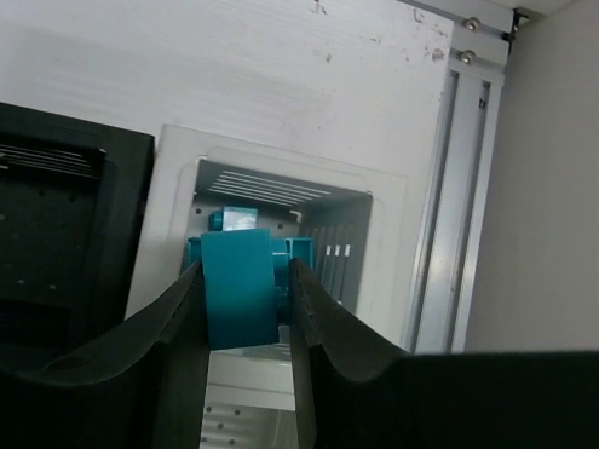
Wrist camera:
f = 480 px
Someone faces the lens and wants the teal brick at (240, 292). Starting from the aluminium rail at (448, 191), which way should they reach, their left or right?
Right.

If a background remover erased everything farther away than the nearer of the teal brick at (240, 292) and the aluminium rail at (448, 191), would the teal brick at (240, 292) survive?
Yes.

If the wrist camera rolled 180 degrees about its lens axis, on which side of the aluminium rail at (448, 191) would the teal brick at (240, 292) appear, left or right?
Right.

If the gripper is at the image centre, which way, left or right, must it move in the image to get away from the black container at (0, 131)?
Right.

